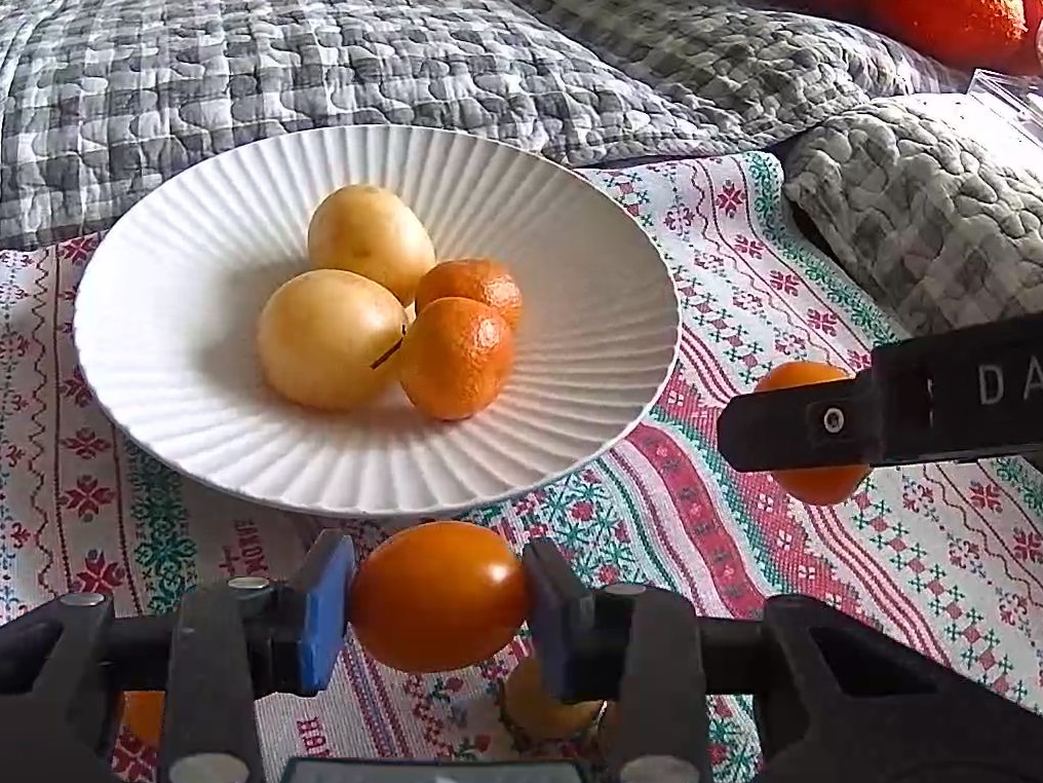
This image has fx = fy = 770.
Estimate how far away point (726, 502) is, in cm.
23.6
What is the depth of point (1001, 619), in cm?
20.2
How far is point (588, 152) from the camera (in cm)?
35.8
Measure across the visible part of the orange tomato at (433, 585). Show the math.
Real size ≈ 2.8 cm
Opposite edges: (414, 527), (460, 667)
Size in pixels = √((460 - 414)² + (667 - 527)²) = 147 px
